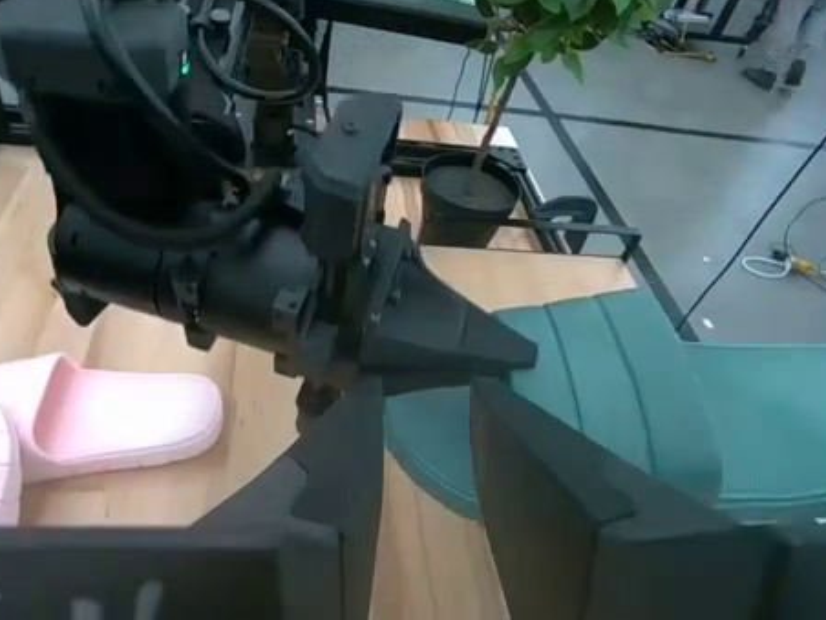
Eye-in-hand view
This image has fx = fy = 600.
1. Tell me the sideways distance I'd have to cover to line up with the teal slide at x=790, y=430.
Close to 189 mm to the right.
2. What's the depth to the teal slide at x=790, y=430?
Around 284 mm.
3. Along the tool's pointing axis, how far past the tip is the pink slide at x=99, y=419?
Approx. 315 mm.
4. Should the jaws be shifted right to match up with the pink slide at x=99, y=419? True or false?
False.
